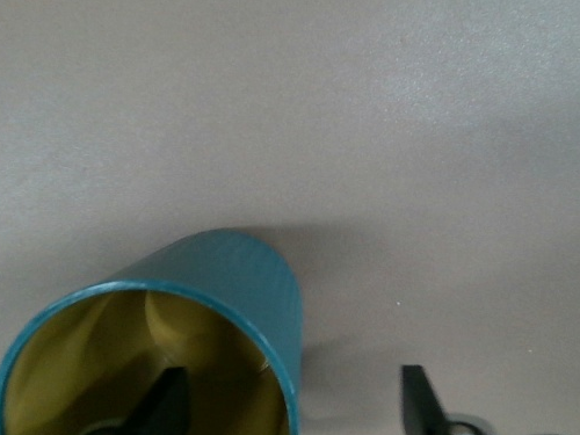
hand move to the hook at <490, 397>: No hook visible
